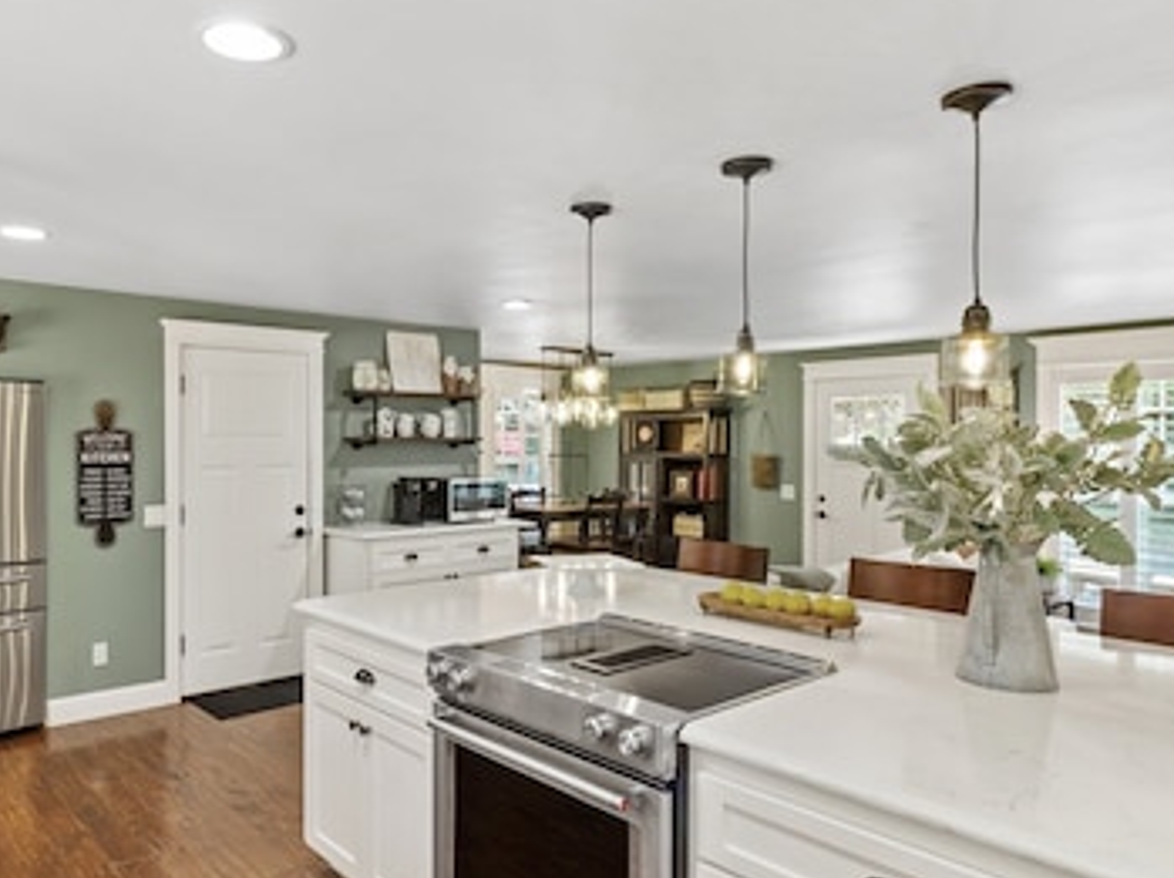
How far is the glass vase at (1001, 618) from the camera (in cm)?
195.5
